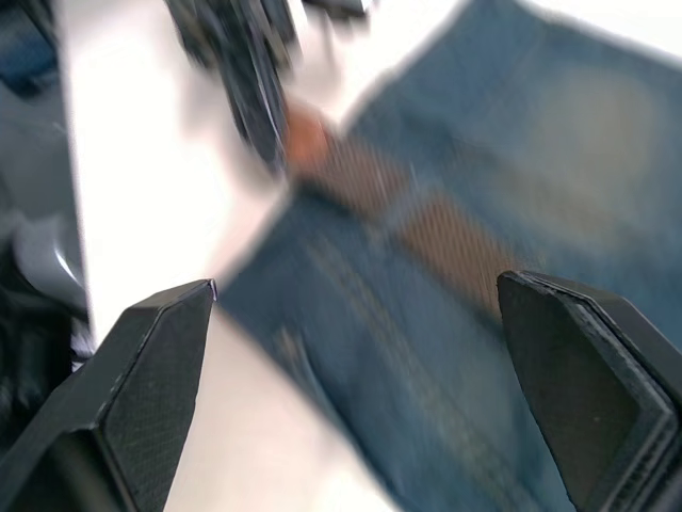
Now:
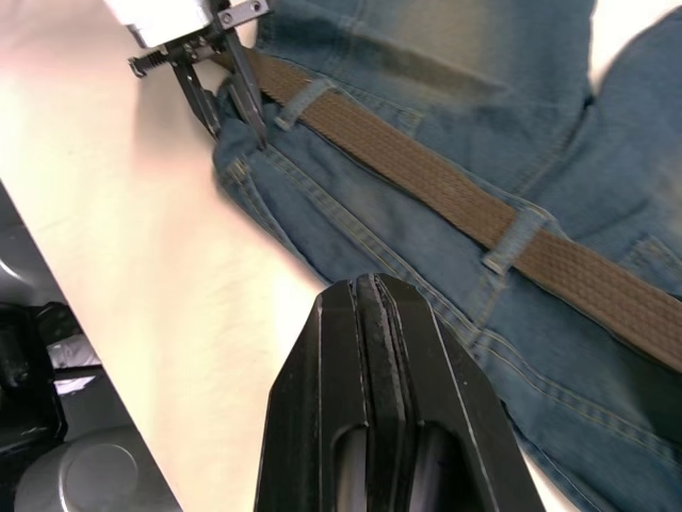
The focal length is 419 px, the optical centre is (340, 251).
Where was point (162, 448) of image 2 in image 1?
out of view
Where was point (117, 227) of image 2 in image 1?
hidden
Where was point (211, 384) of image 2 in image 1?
out of view
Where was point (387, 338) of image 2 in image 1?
on the gripper
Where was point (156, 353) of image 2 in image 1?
hidden
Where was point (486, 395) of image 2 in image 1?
on the gripper
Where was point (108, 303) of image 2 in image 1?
hidden
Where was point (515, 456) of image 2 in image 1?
on the gripper
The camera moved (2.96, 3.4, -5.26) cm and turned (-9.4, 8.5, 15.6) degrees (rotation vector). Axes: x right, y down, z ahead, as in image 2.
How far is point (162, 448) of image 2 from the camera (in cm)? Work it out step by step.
In image 1: out of view, so can't triangulate
Estimated depth ≈ 27.1 cm
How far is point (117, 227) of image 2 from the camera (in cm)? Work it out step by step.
In image 1: hidden, so can't triangulate
Estimated depth ≈ 32.6 cm
